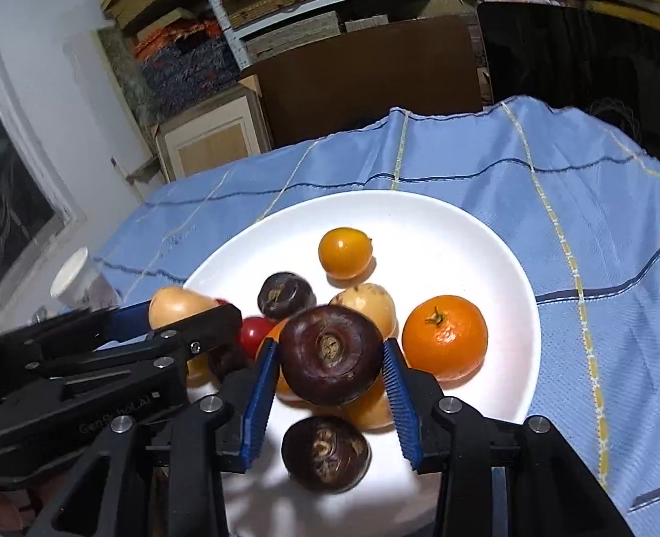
From where this photo was taken, how far away is the tangerine at (444, 335) in cm?
13.4
What's the range from the camera to the wide white plate at (470, 237) in cm?
19.2
Say which is nearer to the lens: the small orange fruit at (345, 252) or the dark maroon fruit at (332, 360).
dark maroon fruit
Please tell me the depth of the point at (189, 53) as seen from the camera. [cm]
106.9
Report the depth value at the point at (569, 351). [cm]
13.7
Relative to the point at (233, 503), how far back does the point at (440, 169) sit in cm?
18.5
So is the point at (240, 362) further from the camera than 26 centimetres, would you say?
No
